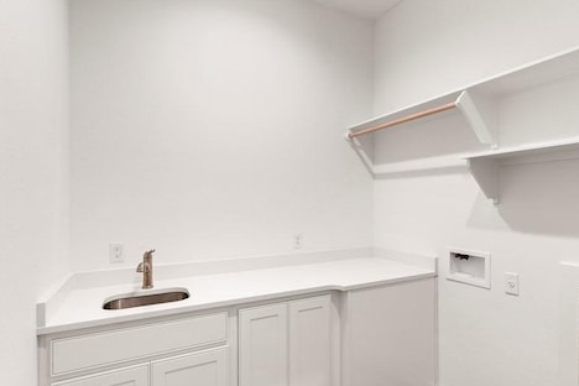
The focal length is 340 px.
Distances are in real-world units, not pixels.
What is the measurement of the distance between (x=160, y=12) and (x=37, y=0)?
82cm

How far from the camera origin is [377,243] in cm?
276

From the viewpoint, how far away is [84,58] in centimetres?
201

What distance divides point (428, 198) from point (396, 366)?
1100mm

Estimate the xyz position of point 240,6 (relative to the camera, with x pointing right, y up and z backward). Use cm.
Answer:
(-32, 124, -240)

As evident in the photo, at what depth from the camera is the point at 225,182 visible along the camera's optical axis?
231 cm

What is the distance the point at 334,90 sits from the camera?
107 inches

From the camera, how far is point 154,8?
2174mm

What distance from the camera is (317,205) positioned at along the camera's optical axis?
260 centimetres

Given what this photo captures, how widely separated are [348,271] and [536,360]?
1110 mm

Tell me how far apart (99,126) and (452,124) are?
2082 mm

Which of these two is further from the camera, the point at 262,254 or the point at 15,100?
the point at 262,254

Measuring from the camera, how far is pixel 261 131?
2.43 meters

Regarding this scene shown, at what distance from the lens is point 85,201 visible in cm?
198

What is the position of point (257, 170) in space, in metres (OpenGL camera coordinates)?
(-0.21, 0.15, -2.40)

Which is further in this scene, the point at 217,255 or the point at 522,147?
the point at 217,255

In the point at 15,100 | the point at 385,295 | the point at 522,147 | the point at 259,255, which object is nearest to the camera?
the point at 15,100

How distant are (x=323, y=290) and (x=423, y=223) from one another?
90 cm

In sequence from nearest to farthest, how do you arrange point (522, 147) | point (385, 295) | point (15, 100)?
point (15, 100) < point (522, 147) < point (385, 295)

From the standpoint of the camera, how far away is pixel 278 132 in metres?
2.49

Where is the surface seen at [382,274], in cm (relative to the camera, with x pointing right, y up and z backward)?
(60, -52, -214)

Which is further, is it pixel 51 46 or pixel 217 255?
pixel 217 255

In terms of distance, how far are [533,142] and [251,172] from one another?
165 cm
